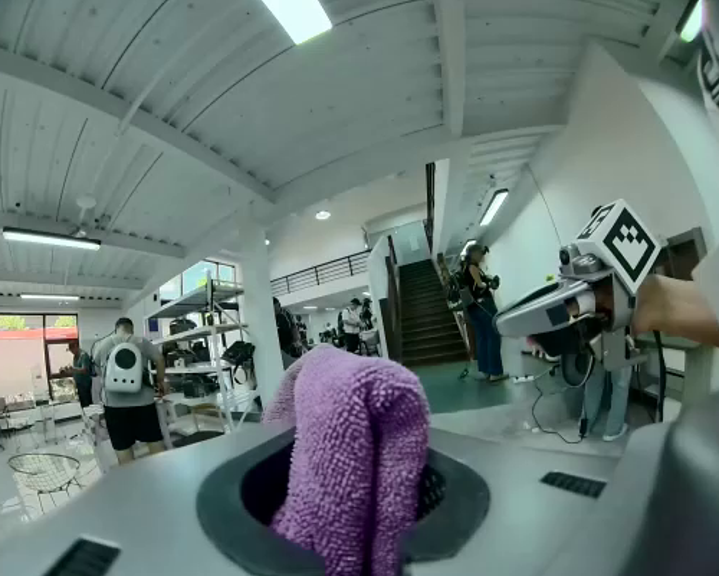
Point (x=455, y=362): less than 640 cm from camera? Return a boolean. true
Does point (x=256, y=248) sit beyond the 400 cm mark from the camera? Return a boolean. false
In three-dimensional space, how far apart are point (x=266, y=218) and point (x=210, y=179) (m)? roughly 0.739 m
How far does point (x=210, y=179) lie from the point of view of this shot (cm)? roughly 179.9 cm
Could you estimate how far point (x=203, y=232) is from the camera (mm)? roughly 2633 mm
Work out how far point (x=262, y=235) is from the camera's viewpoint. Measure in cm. roughly 245.2 cm
